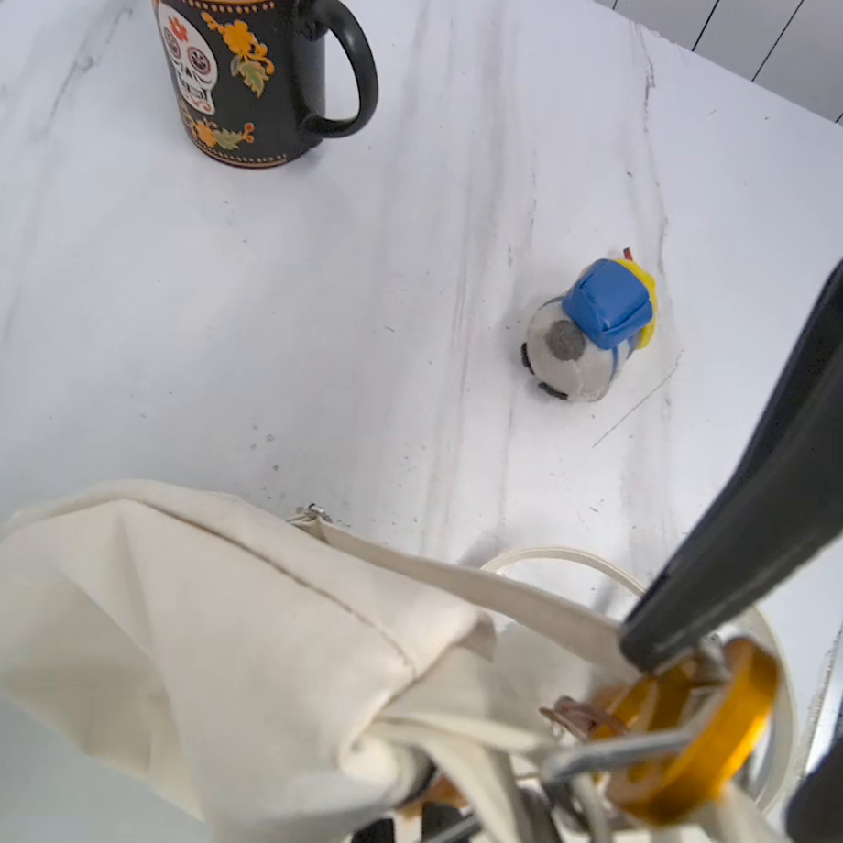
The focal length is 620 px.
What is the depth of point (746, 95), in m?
0.49
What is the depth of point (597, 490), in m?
0.37
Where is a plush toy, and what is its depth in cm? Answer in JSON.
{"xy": [587, 331], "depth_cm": 34.1}
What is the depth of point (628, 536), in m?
0.36
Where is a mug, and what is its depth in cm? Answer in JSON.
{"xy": [246, 10], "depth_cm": 32.7}
